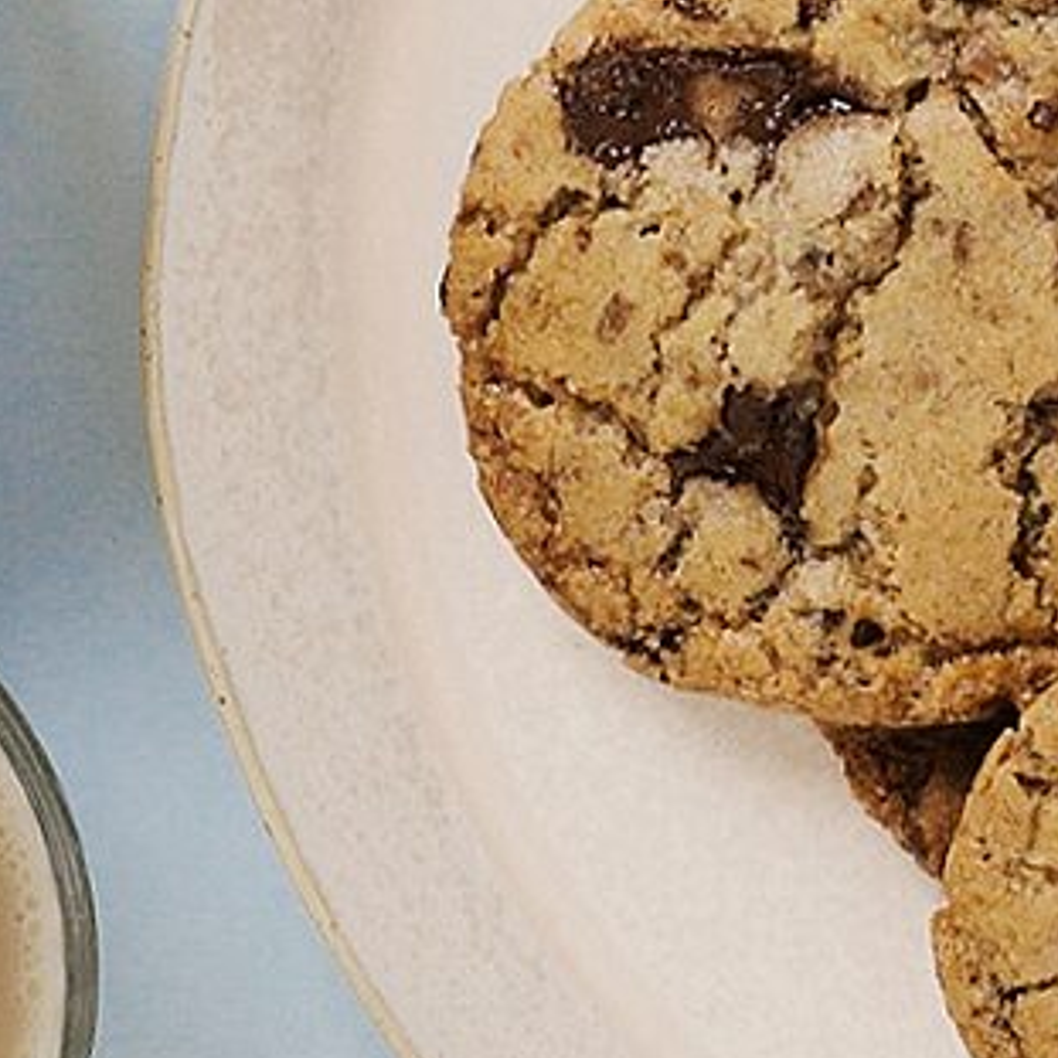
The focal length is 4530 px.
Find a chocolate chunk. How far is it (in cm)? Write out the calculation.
Position in the image: (695, 100)
Edge pixels: (559, 107), (869, 103)
Apparent size = sqrt((869 - 559)^2 + (107 - 103)^2) = 310 px
Physical size ≈ 2.8 cm
Distance = focal length * physical size / apparent size = 4530 * 2.8 / 310 = 40.9 cm
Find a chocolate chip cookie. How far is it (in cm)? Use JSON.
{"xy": [899, 311], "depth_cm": 40.6}
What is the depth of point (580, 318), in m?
0.42
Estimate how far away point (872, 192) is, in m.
0.41
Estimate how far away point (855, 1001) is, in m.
0.45
